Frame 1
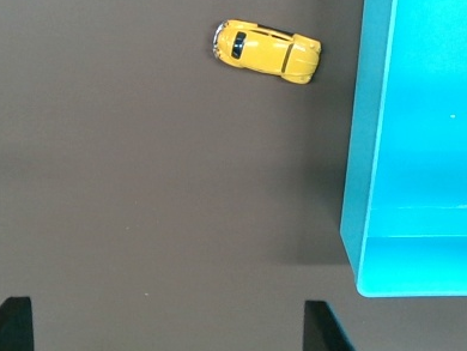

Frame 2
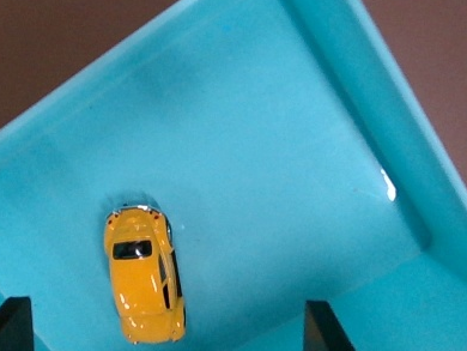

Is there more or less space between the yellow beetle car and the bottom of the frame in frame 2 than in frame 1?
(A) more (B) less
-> (B) less
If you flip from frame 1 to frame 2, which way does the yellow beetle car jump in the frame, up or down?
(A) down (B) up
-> (A) down
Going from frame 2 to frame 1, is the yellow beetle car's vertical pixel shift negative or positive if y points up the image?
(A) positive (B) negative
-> (A) positive
